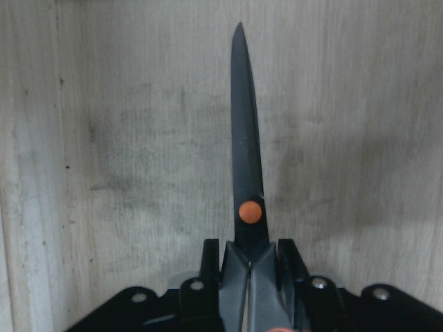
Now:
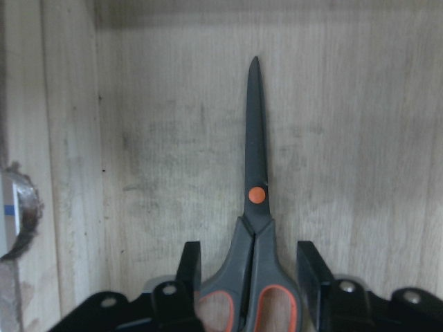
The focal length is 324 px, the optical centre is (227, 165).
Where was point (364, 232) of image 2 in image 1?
[368, 235]
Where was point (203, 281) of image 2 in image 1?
hidden
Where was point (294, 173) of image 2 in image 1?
[290, 169]
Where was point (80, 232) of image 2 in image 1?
[38, 240]
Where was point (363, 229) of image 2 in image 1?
[367, 232]
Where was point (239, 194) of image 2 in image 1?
[226, 193]
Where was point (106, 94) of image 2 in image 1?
[69, 76]
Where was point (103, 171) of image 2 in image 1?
[67, 167]
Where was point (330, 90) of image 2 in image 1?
[331, 73]
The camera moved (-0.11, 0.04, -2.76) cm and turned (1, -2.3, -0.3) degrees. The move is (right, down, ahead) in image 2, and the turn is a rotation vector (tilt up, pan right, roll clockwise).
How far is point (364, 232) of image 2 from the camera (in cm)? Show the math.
Match in image 1: (368, 235)
Lens distortion: small
With the camera's turn undone = (368, 235) rotated by (-1, 2.3, 0.3) degrees = (384, 243)
Disparity in x = 384 - 364 = 20 px
Pixels from centre = 384 - 227 = 157 px
Depth = (focal length * move right - pixels from centre * move ahead) / disparity = (324 * (-0.11) - 157 * (-2.76)) / 20 = (-35.64 - (-433.32)) / 20 = 397.68 / 20 = 19.9 cm
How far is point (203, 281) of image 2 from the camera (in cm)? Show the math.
Match in image 1: hidden, so can't triangulate
Depth by eye ≈ 21.3 cm
